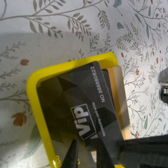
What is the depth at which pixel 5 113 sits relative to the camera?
9.4 centimetres

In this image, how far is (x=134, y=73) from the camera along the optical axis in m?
0.231

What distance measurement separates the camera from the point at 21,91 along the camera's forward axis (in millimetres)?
100

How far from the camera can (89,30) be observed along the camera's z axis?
0.497ft

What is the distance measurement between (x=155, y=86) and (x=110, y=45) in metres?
0.211

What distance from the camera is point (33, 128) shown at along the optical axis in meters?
0.107

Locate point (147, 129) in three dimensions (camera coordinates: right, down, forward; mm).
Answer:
(154, 103, 271)

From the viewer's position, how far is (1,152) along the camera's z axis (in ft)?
0.301

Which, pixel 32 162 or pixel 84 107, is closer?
pixel 84 107

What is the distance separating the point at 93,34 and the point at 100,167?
5.58 inches

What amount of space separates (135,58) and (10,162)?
0.809 ft

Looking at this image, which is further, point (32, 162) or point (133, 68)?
point (133, 68)

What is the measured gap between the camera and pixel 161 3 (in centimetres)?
34.3

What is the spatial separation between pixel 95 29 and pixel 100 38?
0.015 metres

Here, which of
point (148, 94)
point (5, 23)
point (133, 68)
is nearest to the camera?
point (5, 23)

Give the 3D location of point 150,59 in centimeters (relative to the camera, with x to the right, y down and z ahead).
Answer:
(17.2, -5.9, 28.6)

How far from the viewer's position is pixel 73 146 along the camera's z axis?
0.274 ft
